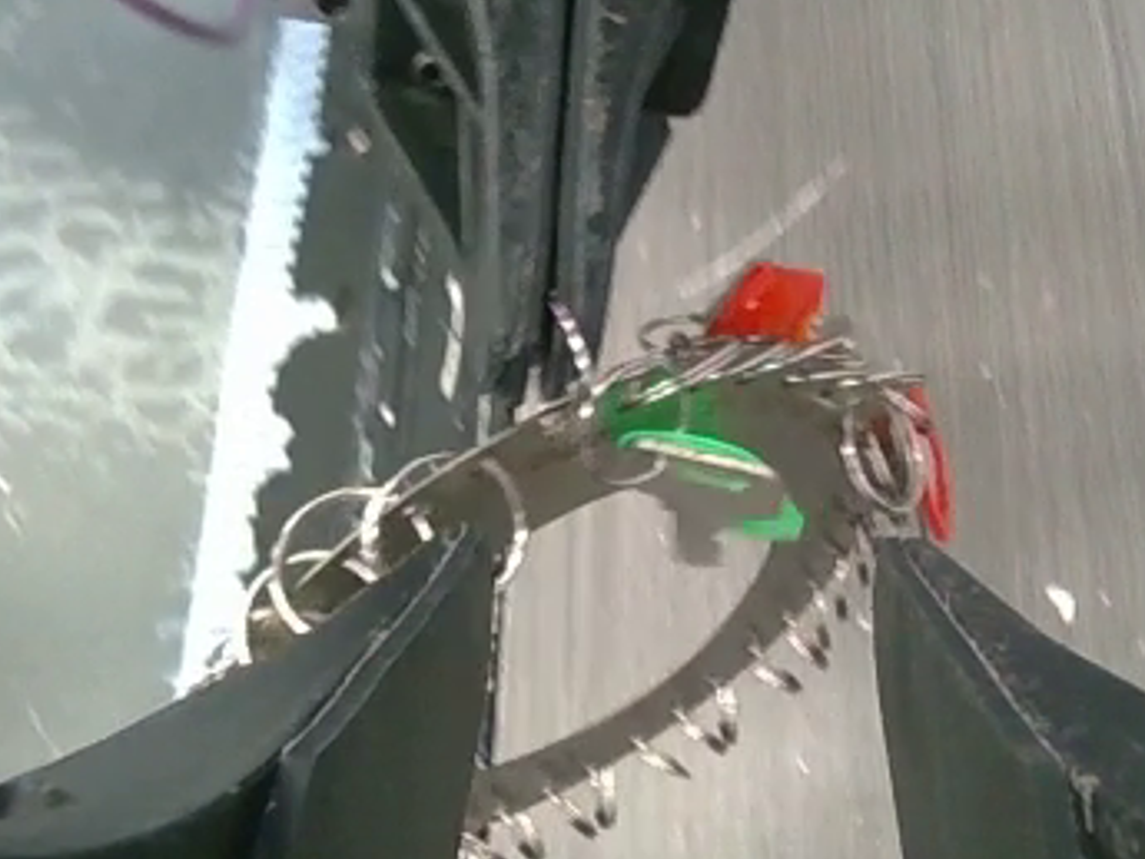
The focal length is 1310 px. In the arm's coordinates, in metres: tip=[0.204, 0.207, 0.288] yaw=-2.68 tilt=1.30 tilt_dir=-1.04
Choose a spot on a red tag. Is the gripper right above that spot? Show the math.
Red tag: pixel (741, 313)
Where the gripper would land: (920, 827)
Gap right in the image ≈ -0.001 m
Gap up in the image ≈ 0.051 m
Image right, in the arm's axes = (cos(yaw), sin(yaw)) = (cos(-2.68), sin(-2.68)) = (-0.895, -0.445)
Image up, in the arm's axes = (-sin(yaw), cos(yaw)) = (0.445, -0.895)
Move = gap right × image right + gap up × image up = -0.001 × (-0.895, -0.445) + 0.051 × (0.445, -0.895) = (0.024, -0.045) m
Target = tip + move = (0.204, 0.207) + (0.024, -0.045) = (0.228, 0.162) m
Length of the move = √(0.024² + (-0.045)²) = 0.051 m
Lined up (within 0.02 m)? 0.051 ≥ 0.02, so no
